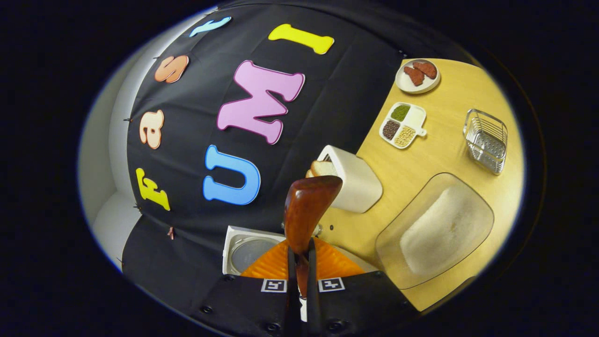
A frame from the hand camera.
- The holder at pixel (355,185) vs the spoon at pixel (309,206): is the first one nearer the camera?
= nope
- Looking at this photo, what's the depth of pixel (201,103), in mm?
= 505
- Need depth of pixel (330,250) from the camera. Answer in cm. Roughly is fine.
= 11
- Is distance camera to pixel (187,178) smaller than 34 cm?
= nope
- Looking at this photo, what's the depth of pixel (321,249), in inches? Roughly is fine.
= 4
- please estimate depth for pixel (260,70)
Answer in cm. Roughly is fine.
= 47
